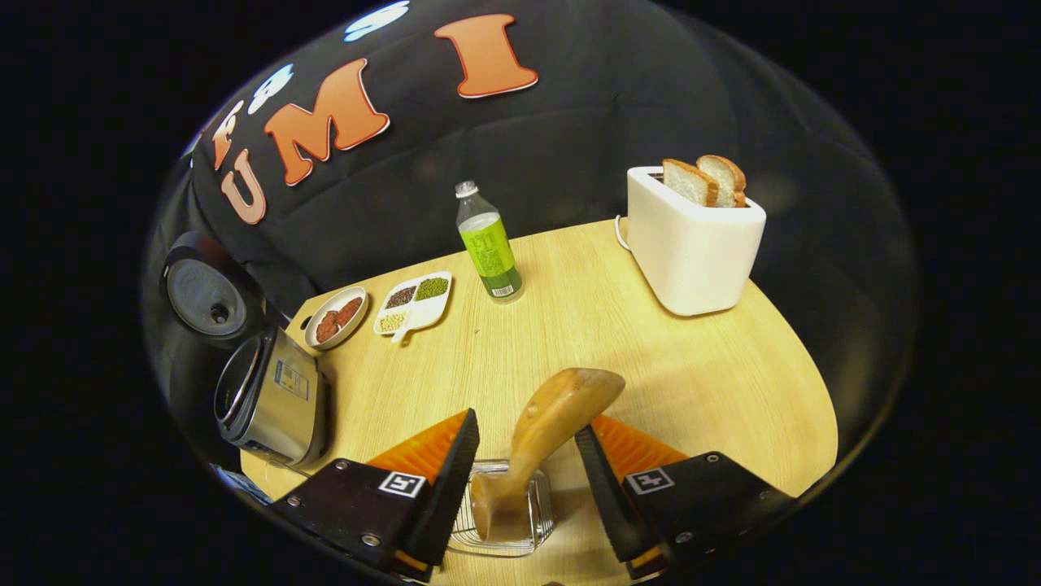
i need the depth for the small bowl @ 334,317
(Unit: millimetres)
482 millimetres
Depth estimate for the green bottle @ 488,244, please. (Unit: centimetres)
32.2 centimetres
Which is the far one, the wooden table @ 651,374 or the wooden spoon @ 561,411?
the wooden table
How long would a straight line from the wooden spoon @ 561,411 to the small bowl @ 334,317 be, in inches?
22.9 inches
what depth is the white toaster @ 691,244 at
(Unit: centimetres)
21.2 centimetres
